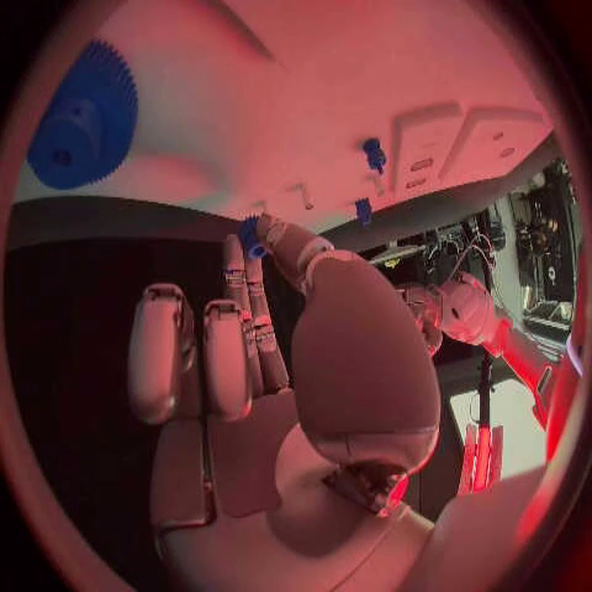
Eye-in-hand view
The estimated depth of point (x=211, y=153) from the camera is 8.0 cm.
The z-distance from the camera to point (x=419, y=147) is 8.7 cm.
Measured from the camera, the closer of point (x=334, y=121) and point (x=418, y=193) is point (x=334, y=121).
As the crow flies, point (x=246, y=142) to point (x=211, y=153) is 2.2 cm.
